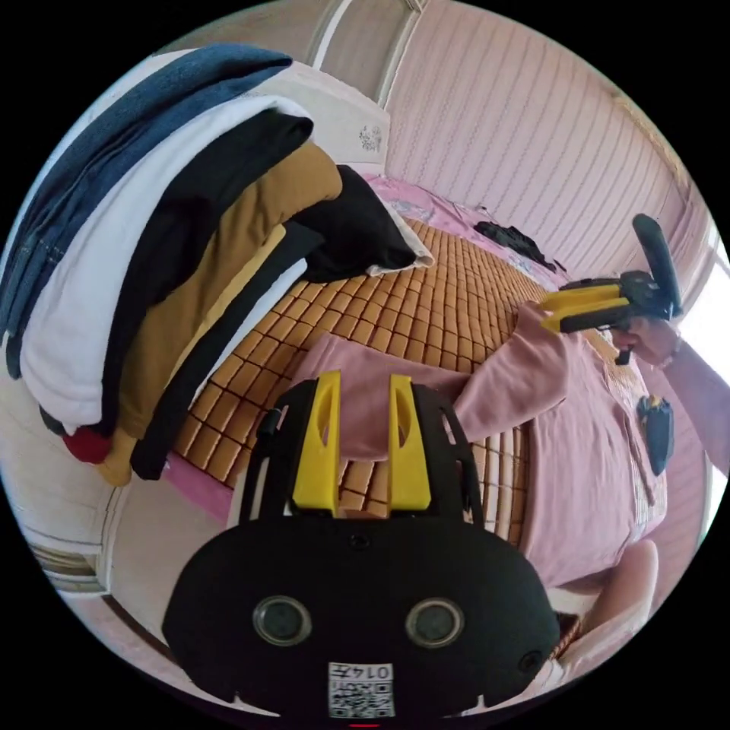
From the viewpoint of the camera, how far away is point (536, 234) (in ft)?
4.631

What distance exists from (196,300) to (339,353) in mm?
186

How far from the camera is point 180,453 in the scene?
0.588 feet

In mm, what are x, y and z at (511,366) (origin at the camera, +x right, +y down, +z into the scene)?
(257, -10, 332)

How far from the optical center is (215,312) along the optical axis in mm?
194

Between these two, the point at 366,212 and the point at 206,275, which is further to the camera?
the point at 366,212

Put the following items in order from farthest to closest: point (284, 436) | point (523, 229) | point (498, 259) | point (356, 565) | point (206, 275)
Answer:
1. point (523, 229)
2. point (498, 259)
3. point (206, 275)
4. point (284, 436)
5. point (356, 565)

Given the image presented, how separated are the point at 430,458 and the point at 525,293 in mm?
796

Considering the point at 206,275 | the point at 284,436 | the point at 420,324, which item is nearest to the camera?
the point at 284,436

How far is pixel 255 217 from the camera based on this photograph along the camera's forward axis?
146 millimetres

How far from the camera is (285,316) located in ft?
1.055

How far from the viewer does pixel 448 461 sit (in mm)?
73

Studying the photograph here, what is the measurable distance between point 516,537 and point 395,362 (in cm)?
30.2

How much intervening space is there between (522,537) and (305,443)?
1.044ft

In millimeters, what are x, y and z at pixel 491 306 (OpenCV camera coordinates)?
(308, -161, 466)

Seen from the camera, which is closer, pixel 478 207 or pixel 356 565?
pixel 356 565

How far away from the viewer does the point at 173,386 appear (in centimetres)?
16.9

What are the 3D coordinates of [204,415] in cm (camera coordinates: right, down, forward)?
(-19.6, 5.2, 21.2)

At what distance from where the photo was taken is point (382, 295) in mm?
393

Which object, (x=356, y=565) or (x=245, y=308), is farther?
(x=245, y=308)

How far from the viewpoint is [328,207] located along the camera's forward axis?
367 millimetres

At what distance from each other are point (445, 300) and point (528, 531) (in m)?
0.443

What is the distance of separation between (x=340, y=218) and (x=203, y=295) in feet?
1.102
